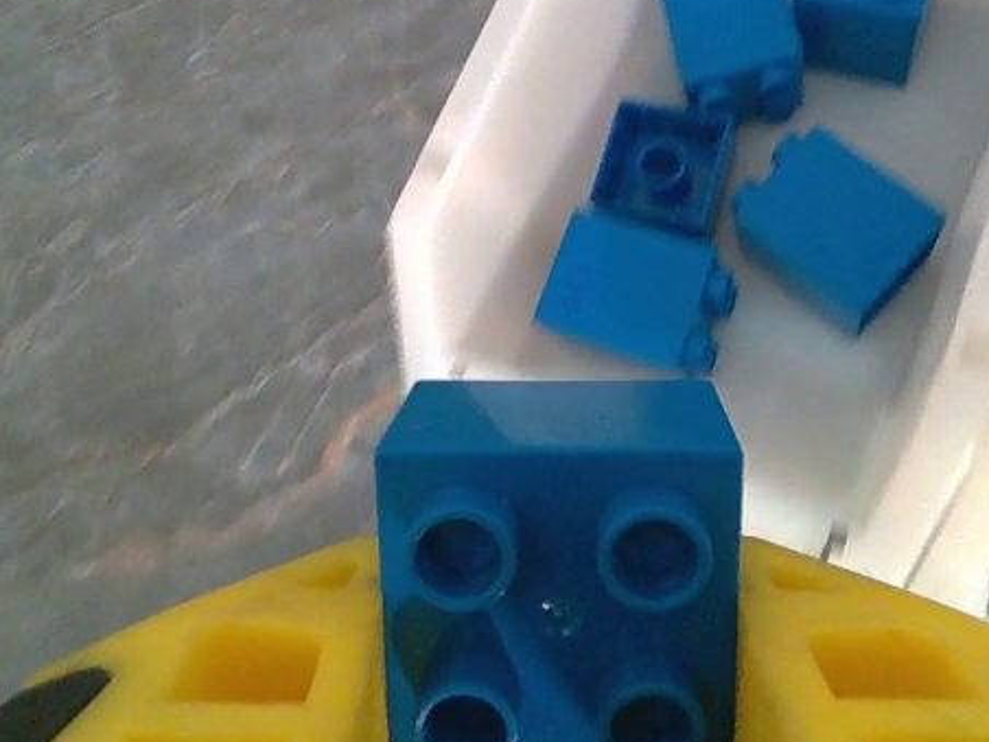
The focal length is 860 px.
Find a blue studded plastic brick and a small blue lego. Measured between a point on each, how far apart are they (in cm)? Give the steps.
Blue studded plastic brick: at (563, 515), depth: about 7.2 cm
Small blue lego: at (640, 292), depth: about 21.1 cm
Offset across the image: about 2.2 cm
Depth offset = 21.1 - 7.2 = 13.9 cm
Distance = sqrt(offset across the image^2 + depth offset^2) = sqrt(2.2^2 + 13.9^2) = 14.1 cm
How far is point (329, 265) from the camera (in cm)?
27.5
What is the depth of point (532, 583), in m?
0.072
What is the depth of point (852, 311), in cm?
19.7
